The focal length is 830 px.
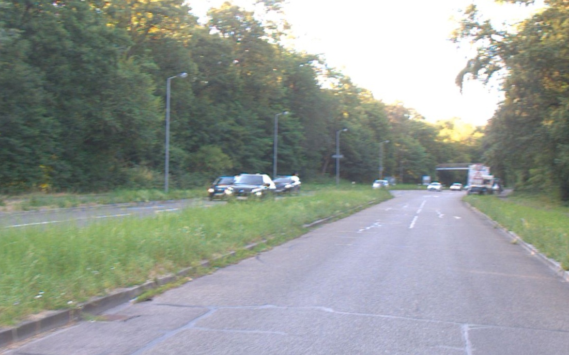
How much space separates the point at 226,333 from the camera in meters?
8.44

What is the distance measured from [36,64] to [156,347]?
1522 inches

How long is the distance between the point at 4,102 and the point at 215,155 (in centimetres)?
3771

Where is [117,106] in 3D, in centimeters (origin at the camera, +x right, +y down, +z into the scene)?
(-954, -390, 4711)

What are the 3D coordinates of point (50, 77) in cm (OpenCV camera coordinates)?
(-1234, -506, 4315)

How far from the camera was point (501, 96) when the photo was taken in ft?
178

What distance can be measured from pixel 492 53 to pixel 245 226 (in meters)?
41.0

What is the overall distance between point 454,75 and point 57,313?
5242 centimetres

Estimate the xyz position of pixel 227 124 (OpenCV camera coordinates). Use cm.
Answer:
(-521, -464, 7633)

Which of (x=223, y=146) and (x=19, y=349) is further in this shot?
(x=223, y=146)

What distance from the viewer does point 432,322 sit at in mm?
9650

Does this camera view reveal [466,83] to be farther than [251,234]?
Yes

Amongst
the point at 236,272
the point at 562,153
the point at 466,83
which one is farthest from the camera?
the point at 466,83

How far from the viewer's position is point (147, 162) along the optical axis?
66.9 m

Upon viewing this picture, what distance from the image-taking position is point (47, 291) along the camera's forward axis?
9.04m

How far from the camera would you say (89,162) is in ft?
161

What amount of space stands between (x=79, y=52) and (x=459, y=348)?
39.2m

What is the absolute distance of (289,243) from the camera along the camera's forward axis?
20.0 meters

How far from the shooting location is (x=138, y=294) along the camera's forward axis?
10.9 metres

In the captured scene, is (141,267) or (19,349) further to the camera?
(141,267)

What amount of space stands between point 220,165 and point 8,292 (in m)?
67.5

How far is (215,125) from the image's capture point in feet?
250

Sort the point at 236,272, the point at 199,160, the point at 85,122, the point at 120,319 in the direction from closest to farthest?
1. the point at 120,319
2. the point at 236,272
3. the point at 85,122
4. the point at 199,160
